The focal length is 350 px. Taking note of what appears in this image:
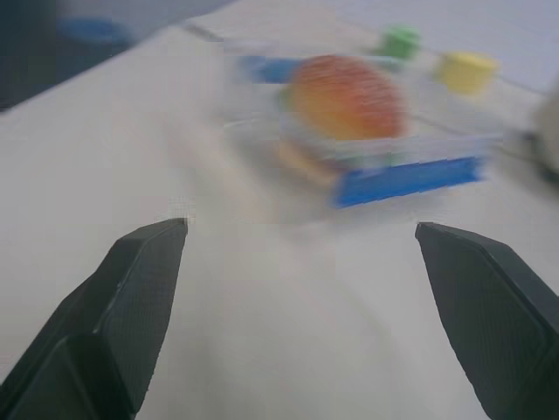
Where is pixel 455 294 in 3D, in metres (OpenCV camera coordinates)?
(0.042, 0.020, 0.081)

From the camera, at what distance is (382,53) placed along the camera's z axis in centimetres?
42.4

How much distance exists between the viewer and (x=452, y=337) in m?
0.082

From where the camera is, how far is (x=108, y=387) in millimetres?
60

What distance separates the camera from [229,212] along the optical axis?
0.189m

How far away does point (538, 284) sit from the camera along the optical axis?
0.209 feet

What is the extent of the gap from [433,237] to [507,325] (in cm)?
3.3

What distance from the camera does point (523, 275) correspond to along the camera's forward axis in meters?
0.066

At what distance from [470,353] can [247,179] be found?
0.157 metres

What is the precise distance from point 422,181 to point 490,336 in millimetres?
151

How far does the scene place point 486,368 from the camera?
0.229 feet

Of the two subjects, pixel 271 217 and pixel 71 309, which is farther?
pixel 271 217

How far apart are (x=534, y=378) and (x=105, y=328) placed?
0.073 m

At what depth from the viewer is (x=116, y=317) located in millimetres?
60

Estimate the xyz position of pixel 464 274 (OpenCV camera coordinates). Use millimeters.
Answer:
(42, 14, 78)

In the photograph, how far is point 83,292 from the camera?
2.41 inches

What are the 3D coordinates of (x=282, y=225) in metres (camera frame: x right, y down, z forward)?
(0.002, 0.008, 0.189)
